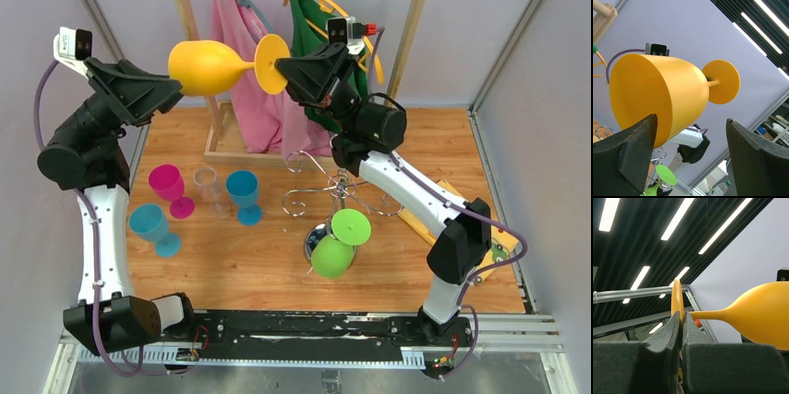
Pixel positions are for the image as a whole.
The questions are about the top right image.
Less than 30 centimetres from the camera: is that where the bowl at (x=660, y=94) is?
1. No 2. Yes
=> 2
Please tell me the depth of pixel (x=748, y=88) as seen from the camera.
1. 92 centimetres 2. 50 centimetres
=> 1
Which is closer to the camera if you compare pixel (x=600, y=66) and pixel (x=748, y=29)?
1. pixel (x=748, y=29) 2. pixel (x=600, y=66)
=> 2
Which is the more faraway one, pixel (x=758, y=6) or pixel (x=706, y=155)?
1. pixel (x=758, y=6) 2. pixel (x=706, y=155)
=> 1
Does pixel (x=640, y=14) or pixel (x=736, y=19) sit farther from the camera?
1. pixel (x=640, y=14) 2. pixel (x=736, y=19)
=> 2
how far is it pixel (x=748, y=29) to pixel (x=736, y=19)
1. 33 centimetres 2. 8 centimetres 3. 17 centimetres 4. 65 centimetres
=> 1
